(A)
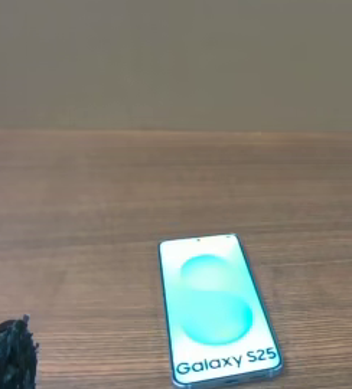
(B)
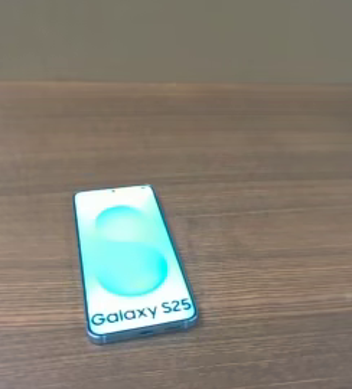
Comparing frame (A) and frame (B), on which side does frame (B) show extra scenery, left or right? Right.
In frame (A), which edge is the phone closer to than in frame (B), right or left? Right.
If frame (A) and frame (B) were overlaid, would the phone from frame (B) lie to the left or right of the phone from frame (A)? Left.
